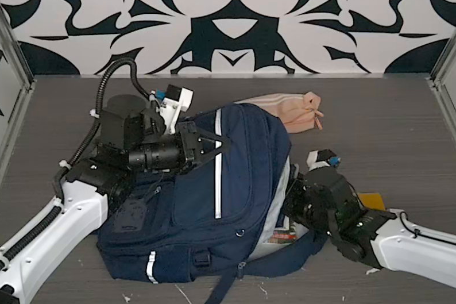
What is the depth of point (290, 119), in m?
1.129
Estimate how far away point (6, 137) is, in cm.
118.1
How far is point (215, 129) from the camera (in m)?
0.776
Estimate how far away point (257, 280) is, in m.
0.873
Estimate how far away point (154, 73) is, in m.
1.280
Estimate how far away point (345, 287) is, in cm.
87.0
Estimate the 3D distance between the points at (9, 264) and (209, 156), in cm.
36.4
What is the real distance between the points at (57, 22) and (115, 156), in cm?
65.5
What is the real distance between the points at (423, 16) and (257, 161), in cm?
70.0
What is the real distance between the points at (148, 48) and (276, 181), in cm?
63.4
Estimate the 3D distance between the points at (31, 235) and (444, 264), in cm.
49.3
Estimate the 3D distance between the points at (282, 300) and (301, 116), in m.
0.464
